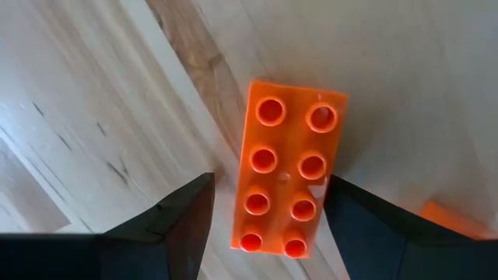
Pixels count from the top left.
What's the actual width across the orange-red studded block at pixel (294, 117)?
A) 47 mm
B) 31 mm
B
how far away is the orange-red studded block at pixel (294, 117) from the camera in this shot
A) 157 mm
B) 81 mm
B
